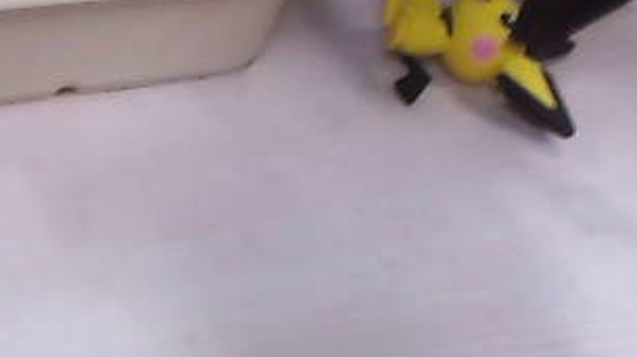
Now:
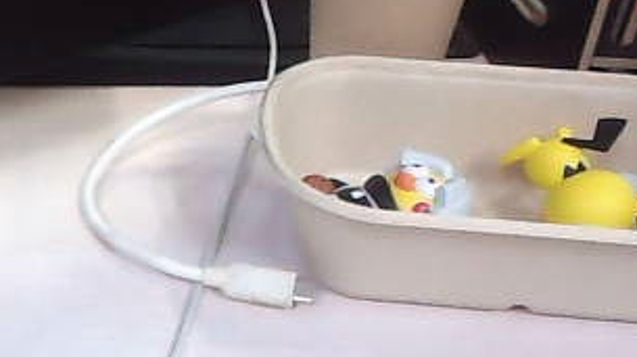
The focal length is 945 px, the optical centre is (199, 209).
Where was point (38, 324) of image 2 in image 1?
out of view
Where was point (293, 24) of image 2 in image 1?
out of view
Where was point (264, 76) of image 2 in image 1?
out of view
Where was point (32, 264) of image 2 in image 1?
out of view
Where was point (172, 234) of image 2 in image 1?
out of view
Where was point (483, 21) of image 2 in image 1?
out of view
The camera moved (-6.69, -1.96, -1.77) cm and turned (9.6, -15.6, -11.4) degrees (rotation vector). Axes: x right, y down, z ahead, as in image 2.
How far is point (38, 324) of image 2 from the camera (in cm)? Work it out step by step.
Match in image 1: out of view, so can't triangulate
Depth by eye ≈ 31.5 cm
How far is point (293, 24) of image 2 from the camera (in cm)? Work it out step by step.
Match in image 1: out of view, so can't triangulate
Depth by eye ≈ 49.9 cm
